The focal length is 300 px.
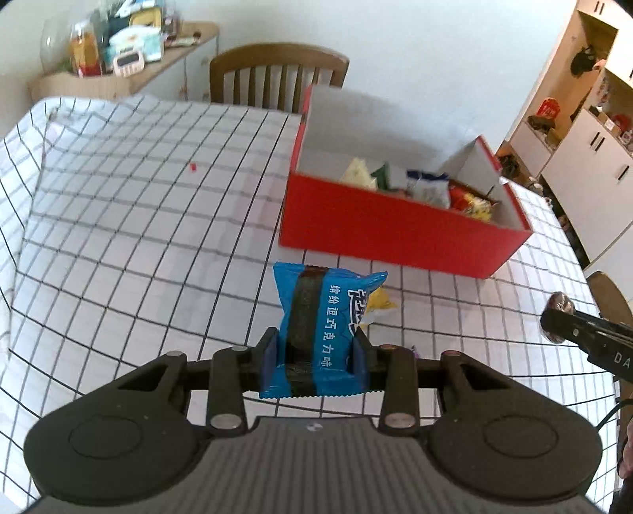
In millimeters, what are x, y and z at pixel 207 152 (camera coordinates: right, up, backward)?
(-159, 167, -401)

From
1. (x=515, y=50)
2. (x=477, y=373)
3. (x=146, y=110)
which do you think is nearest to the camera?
(x=477, y=373)

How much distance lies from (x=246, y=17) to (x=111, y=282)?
103.5 centimetres

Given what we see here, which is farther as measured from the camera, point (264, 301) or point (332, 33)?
point (332, 33)

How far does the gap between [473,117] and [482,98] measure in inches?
3.92

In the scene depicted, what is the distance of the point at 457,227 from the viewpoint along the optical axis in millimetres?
268

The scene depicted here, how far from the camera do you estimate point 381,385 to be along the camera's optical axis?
0.314 feet

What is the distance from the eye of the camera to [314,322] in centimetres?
13.6

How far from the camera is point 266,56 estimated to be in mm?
723

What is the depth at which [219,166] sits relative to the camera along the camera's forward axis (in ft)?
1.26

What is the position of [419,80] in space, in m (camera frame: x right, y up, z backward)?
(0.412, 0.714, -0.938)

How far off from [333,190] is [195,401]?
21.7 centimetres

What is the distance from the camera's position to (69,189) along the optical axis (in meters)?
0.32

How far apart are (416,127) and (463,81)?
0.84 metres

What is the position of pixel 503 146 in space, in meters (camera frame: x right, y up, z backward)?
(1.875, 1.164, -2.329)

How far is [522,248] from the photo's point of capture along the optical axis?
1.360 ft

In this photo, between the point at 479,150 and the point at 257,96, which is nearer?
the point at 479,150

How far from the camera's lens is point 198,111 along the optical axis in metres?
0.46

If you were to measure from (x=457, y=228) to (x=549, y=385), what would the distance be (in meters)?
0.26

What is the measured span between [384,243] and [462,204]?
10.6cm

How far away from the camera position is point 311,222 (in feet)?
0.94

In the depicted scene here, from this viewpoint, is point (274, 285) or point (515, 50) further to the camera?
point (515, 50)

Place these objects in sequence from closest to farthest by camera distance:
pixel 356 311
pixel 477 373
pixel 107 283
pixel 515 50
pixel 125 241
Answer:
pixel 477 373, pixel 356 311, pixel 107 283, pixel 125 241, pixel 515 50
